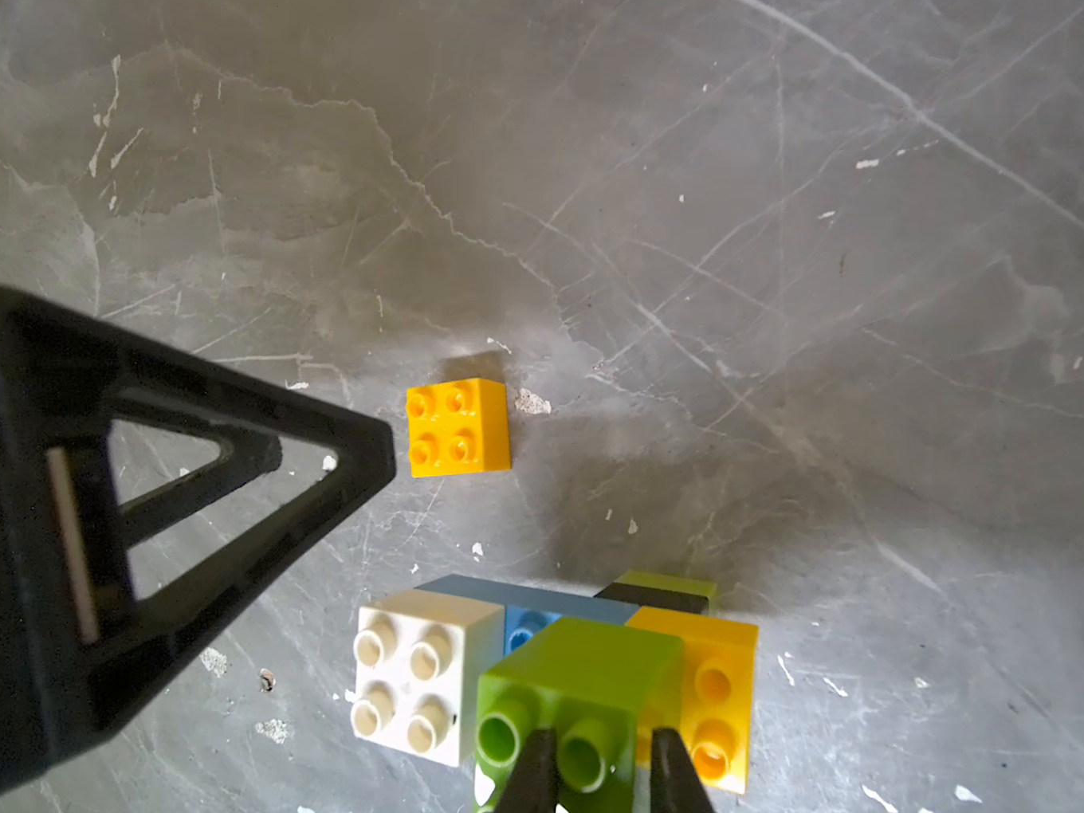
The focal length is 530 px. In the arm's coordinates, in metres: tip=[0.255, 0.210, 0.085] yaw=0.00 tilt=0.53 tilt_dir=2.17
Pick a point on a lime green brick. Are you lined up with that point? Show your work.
Lime green brick: pixel (654, 580)
Going straight down, the gripper lands at: (601, 755)
Offset right in the image ≈ -0.008 m, after correcting for the viewing angle (in raw pixels, the point is right of the landing spot)
Offset up in the image ≈ 0.010 m
Image right, in the arm's axes = (cos(yaw), sin(yaw)) = (cos(0.00), sin(0.00)) = (1.000, 0.000)
Image up, in the arm's axes = (-sin(yaw), cos(yaw)) = (0.000, 1.000)
Move = offset right * image right + offset up * image up = -0.008 * (1.000, 0.000) + 0.010 * (0.000, 1.000) = (-0.008, 0.010) m
Goal = tip + move = (0.255, 0.210) + (-0.008, 0.010) = (0.247, 0.220) m
Length of the move = sqrt((-0.008)^2 + 0.010^2) = 0.013 m
Lined up (within 0.02 m)? 0.013 < 0.02, so yes
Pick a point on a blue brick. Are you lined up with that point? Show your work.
Blue brick: pixel (532, 606)
Going straight down, the gripper lands at: (601, 755)
Offset right in the image ≈ -0.028 m
Offset up in the image ≈ 0.013 m
Image right, in the arm's axes = (cos(yaw), sin(yaw)) = (cos(0.00), sin(0.00)) = (1.000, 0.000)
Image up, in the arm's axes = (-sin(yaw), cos(yaw)) = (0.000, 1.000)
Move = offset right * image right + offset up * image up = -0.028 * (1.000, 0.000) + 0.013 * (0.000, 1.000) = (-0.028, 0.013) m
Goal = tip + move = (0.255, 0.210) + (-0.028, 0.013) = (0.227, 0.223) m
Length of the move = sqrt((-0.028)^2 + 0.013^2) = 0.031 m
Lined up (within 0.02 m)? 0.031 >= 0.02, so no
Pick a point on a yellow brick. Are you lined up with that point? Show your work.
Yellow brick: pixel (458, 414)
Going straight down, the gripper lands at: (601, 755)
Offset right in the image ≈ -0.073 m
Offset up in the image ≈ 0.059 m
Image right, in the arm's axes = (cos(yaw), sin(yaw)) = (cos(0.00), sin(0.00)) = (1.000, 0.000)
Image up, in the arm's axes = (-sin(yaw), cos(yaw)) = (0.000, 1.000)
Move = offset right * image right + offset up * image up = -0.073 * (1.000, 0.000) + 0.059 * (0.000, 1.000) = (-0.073, 0.059) m
Goal = tip + move = (0.255, 0.210) + (-0.073, 0.059) = (0.182, 0.269) m
Length of the move = sqrt((-0.073)^2 + 0.059^2) = 0.094 m
Lined up (within 0.02 m)? 0.094 >= 0.02, so no
